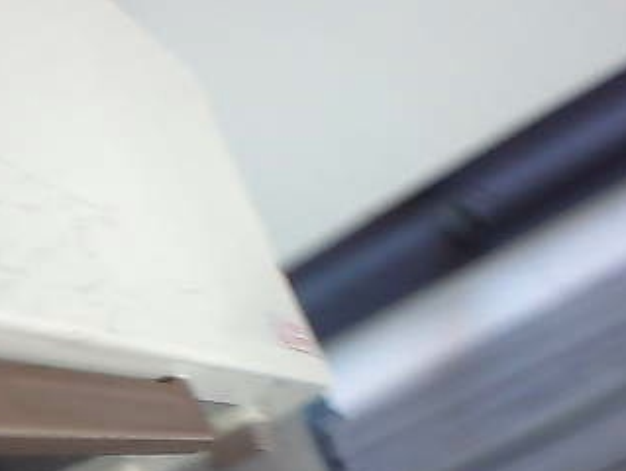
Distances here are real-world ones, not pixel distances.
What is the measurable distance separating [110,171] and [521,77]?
1188mm

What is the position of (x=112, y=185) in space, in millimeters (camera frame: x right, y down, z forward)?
(-74, -19, 329)

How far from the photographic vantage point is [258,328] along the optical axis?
0.395 meters

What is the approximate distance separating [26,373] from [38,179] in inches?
2.64

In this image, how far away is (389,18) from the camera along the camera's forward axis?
3.847 ft

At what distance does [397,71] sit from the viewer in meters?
1.282

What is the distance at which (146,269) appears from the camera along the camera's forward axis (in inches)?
12.38

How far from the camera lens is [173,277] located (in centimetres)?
33.4

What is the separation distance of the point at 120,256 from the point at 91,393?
57 millimetres

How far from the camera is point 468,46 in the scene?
1301 millimetres

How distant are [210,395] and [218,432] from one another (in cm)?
7.1

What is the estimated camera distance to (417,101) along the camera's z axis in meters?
1.365

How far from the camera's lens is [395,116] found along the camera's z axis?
1.380 m

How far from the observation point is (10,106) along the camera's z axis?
11.17 inches

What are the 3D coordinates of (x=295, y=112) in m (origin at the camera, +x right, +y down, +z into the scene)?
(-0.025, -0.170, 1.261)

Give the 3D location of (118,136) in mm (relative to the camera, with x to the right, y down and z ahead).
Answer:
(-79, -40, 361)

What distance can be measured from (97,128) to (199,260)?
6.9cm
